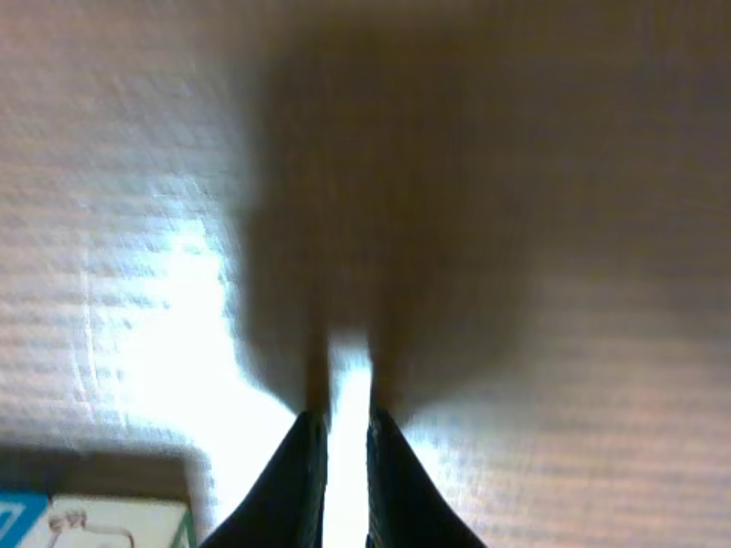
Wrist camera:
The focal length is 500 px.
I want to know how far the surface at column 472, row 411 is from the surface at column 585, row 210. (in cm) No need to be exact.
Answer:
About 4 centimeters.
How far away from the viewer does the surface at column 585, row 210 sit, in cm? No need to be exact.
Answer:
8 centimeters.
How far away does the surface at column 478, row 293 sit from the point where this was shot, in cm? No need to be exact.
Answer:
Roughly 8 centimeters from the viewpoint.
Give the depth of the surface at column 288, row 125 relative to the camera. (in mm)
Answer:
About 74 millimeters.
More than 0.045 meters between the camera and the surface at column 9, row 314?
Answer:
yep
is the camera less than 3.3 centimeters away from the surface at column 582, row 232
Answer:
nope
